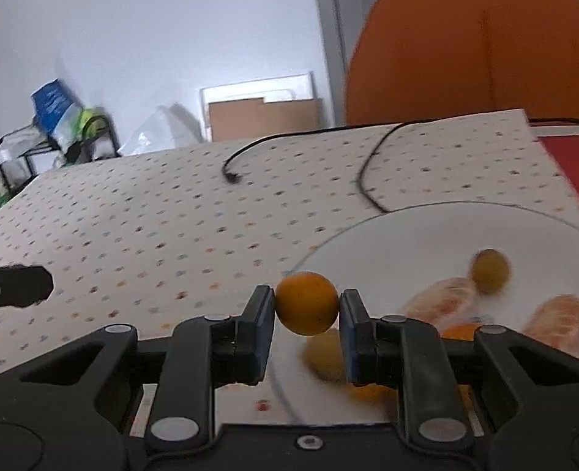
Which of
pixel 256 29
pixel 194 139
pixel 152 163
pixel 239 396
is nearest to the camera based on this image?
pixel 239 396

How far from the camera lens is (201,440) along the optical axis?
5.8 cm

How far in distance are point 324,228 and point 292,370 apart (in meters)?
0.175

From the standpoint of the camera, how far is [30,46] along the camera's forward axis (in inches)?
70.03

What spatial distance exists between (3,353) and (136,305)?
12.2cm

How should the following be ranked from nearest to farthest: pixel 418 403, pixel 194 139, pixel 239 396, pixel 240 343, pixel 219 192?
pixel 418 403 < pixel 240 343 < pixel 239 396 < pixel 219 192 < pixel 194 139

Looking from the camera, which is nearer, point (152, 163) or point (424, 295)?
point (424, 295)

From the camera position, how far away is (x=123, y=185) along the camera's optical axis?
0.539 meters

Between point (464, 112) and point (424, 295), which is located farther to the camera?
point (464, 112)

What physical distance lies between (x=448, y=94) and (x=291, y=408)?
609mm

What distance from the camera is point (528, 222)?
27.3 centimetres

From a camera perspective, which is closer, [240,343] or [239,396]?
[240,343]

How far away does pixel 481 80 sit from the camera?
0.662 metres

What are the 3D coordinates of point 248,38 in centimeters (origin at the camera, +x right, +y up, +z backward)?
(-16.3, 75.5, -164.8)

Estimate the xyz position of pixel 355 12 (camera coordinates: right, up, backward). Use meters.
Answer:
(0.238, 0.806, -1.513)

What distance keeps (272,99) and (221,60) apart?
25.7 centimetres

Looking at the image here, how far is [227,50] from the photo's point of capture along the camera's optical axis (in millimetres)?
1684

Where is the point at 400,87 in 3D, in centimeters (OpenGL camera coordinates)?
(16.8, 22.2, -65.5)

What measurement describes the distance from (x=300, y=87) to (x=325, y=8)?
1.060ft

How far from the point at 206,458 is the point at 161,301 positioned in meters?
0.292

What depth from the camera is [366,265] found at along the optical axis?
292 mm

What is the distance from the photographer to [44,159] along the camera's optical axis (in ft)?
6.715

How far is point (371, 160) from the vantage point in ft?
1.544
